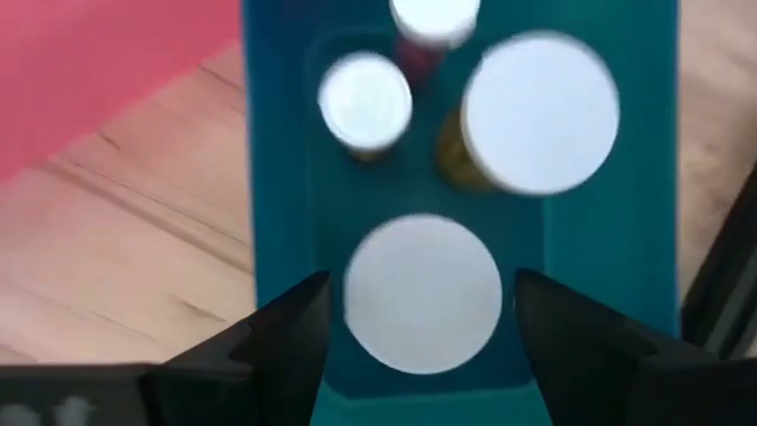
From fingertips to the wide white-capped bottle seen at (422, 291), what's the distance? 0.4 centimeters.
